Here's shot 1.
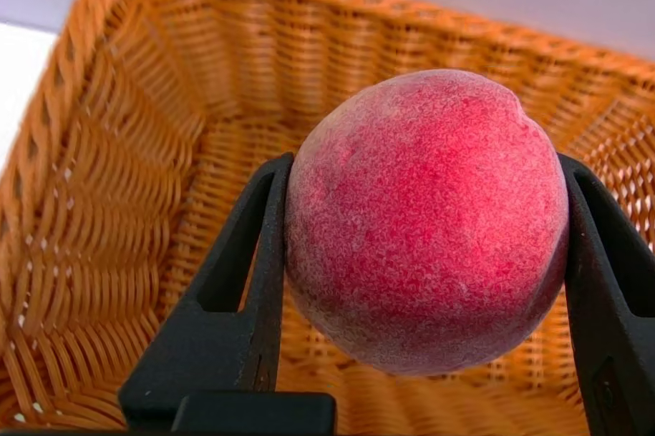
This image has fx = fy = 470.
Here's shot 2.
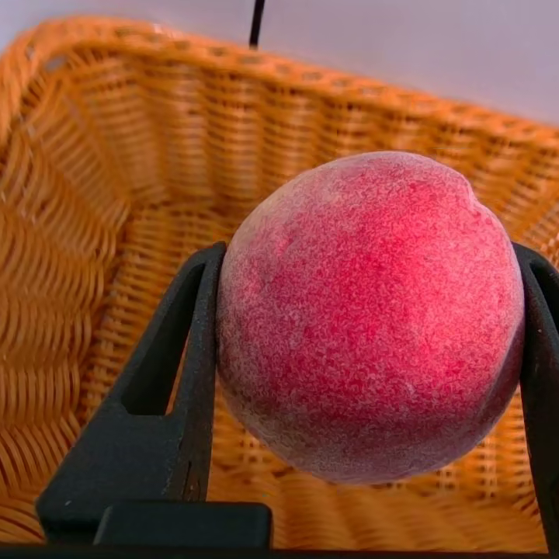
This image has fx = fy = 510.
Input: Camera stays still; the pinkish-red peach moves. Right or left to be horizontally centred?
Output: Left.
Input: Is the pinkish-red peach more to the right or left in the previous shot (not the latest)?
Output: Right.
